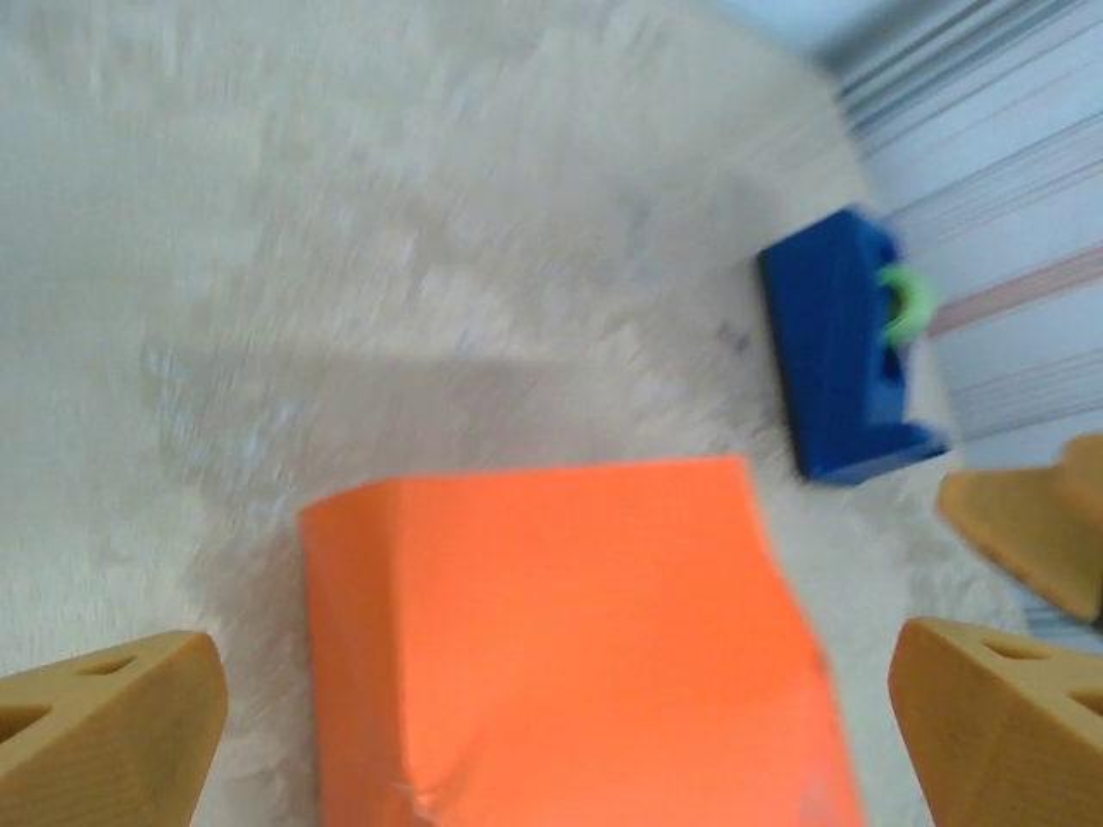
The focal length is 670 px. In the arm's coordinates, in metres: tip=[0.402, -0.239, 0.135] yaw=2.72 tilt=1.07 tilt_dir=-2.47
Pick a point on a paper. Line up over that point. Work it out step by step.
Paper: pixel (552, 638)
Spot straight below the gripper: (350, 672)
Gap right in the image ~ 0.040 m
Gap up in the image ~ 0.008 m
Image right, in the arm's axes = (cos(yaw), sin(yaw)) = (cos(2.72), sin(2.72)) = (-0.912, 0.409)
Image up, in the arm's axes = (-sin(yaw), cos(yaw)) = (-0.409, -0.912)
Move = gap right * image right + gap up * image up = 0.040 * (-0.912, 0.409) + 0.008 * (-0.409, -0.912) = (-0.040, 0.009) m
Goal = tip + move = (0.402, -0.239) + (-0.040, 0.009) = (0.362, -0.230) m
Distance to move = sqrt((-0.040)**2 + 0.009**2) = 0.041 m
Lined up already (within 0.02 m)? 0.041 >= 0.02, so no
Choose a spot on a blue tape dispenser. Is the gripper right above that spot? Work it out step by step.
Blue tape dispenser: pixel (843, 345)
Spot straight below the gripper: (350, 672)
Gap right in the image ~ 0.272 m
Gap up in the image ~ 0.182 m
Image right, in the arm's axes = (cos(yaw), sin(yaw)) = (cos(2.72), sin(2.72)) = (-0.912, 0.409)
Image up, in the arm's axes = (-sin(yaw), cos(yaw)) = (-0.409, -0.912)
Move = gap right * image right + gap up * image up = 0.272 * (-0.912, 0.409) + 0.182 * (-0.409, -0.912) = (-0.323, -0.055) m
Goal = tip + move = (0.402, -0.239) + (-0.323, -0.055) = (0.079, -0.294) m
Distance to move = sqrt((-0.323)**2 + (-0.055)**2) = 0.328 m
Lined up (within 0.02 m)? 0.328 >= 0.02, so no
